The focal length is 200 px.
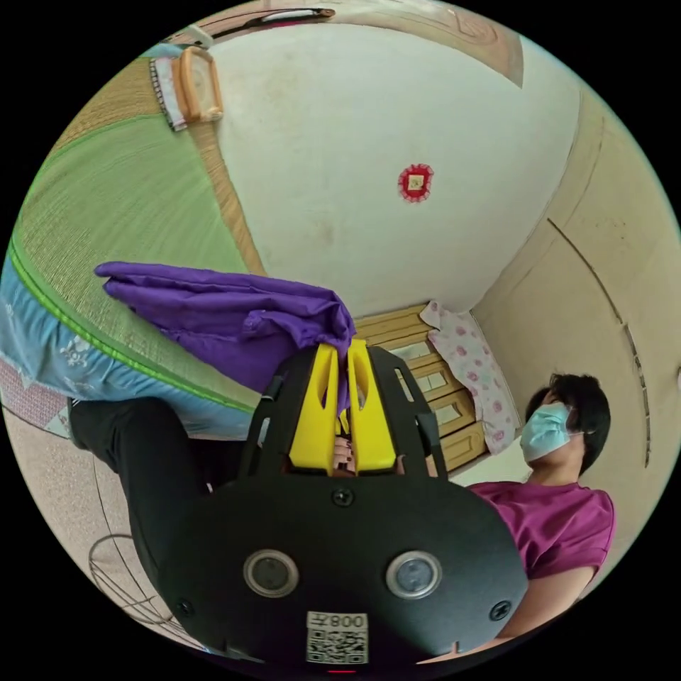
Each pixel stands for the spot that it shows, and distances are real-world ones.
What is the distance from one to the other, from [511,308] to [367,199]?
9.960ft

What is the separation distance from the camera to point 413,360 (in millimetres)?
2702

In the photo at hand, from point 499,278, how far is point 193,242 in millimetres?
4159

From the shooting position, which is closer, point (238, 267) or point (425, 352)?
point (238, 267)

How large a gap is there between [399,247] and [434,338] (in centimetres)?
146.8

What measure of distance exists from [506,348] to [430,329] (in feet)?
5.231

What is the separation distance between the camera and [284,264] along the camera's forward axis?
175.8 cm

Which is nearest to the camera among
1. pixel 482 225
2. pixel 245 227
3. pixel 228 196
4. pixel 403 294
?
pixel 228 196

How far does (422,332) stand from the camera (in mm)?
2840

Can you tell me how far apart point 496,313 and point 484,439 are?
7.476 feet

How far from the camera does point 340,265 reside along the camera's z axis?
6.491ft

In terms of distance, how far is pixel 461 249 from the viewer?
209.9 cm

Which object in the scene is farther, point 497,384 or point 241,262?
point 497,384

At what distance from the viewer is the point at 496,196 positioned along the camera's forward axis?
55.38 inches

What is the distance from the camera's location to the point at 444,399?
2.465 meters

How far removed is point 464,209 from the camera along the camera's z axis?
1561mm

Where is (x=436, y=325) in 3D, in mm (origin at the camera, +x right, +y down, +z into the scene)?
(1418, -316, 2826)

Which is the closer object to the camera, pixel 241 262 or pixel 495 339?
pixel 241 262

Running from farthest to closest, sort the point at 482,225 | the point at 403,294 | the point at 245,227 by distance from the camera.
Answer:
the point at 403,294 → the point at 482,225 → the point at 245,227

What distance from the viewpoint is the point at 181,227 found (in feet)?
1.622

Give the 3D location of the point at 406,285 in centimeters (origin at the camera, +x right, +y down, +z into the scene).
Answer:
(85.7, -83.3, 256.5)

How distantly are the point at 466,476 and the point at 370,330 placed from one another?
2.436 m

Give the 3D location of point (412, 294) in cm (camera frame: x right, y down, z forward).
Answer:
(103.3, -77.4, 281.0)
